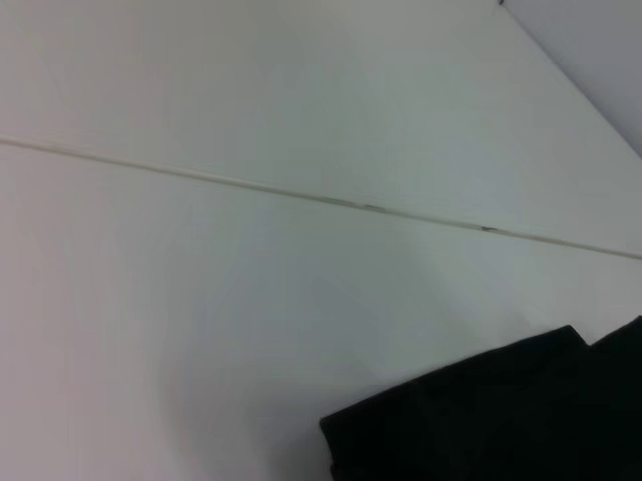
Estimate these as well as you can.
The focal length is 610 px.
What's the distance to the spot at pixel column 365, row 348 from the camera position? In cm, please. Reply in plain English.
The camera sees the spot at pixel column 365, row 348 at a depth of 28.0 centimetres.
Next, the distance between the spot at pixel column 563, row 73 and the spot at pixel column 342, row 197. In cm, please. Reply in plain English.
The actual distance between the spot at pixel column 563, row 73 and the spot at pixel column 342, row 197 is close to 69.8 centimetres.
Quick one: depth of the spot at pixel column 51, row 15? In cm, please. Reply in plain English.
Along the camera's viewing axis, the spot at pixel column 51, row 15 is 32.3 centimetres out.
